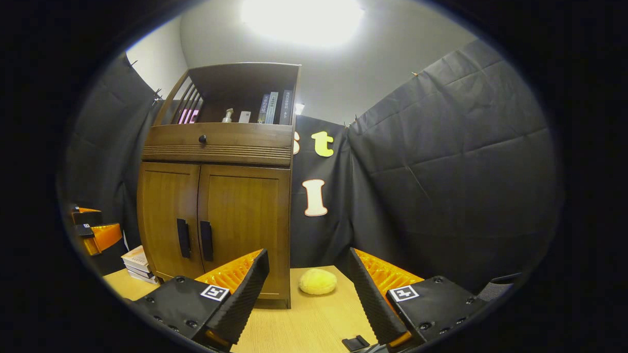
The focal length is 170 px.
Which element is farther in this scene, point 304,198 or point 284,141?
point 304,198

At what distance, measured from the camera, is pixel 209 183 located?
39.8 cm

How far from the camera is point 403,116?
796mm

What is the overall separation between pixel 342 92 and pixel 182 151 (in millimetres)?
1865

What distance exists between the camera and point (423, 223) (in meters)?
0.59

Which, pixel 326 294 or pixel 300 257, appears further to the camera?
pixel 300 257

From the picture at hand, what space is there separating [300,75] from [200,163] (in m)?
0.55

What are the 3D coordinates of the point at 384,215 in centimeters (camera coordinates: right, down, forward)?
(41.7, 25.8, 88.2)

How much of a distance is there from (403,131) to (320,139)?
0.74 m

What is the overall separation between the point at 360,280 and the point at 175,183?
528 mm

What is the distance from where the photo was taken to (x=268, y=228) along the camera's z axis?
0.42 m

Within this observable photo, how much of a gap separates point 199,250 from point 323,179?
1035mm

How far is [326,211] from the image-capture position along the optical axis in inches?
48.23

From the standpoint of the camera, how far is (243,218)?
0.41 meters

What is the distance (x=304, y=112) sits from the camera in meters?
1.54

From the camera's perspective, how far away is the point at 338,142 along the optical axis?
1.44 meters

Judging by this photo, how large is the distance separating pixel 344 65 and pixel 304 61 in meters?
0.49

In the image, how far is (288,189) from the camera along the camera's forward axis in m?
0.45

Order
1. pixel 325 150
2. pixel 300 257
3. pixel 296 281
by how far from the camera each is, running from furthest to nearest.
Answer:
1. pixel 325 150
2. pixel 300 257
3. pixel 296 281

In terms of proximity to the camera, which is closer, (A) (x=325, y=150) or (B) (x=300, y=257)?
(B) (x=300, y=257)

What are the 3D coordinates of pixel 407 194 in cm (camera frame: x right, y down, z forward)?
(46.0, 9.5, 71.7)

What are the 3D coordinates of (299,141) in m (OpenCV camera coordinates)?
(-0.115, -0.323, 1.303)

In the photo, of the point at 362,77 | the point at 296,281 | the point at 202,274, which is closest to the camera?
the point at 202,274
